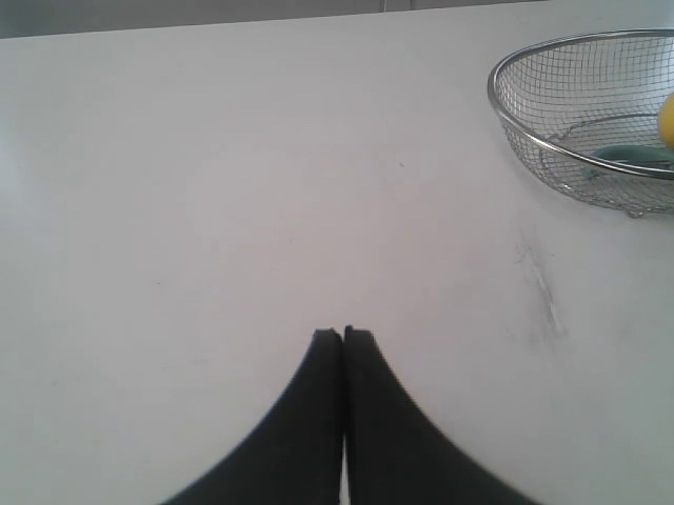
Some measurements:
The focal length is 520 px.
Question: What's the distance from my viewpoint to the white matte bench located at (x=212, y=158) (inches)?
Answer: 16.8 inches.

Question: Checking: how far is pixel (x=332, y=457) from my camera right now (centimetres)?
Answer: 7.3 centimetres.

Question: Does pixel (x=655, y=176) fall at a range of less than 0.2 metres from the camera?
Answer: No.

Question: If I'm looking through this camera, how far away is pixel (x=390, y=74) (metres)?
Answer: 0.547 metres.

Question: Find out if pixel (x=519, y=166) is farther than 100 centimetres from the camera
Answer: No.

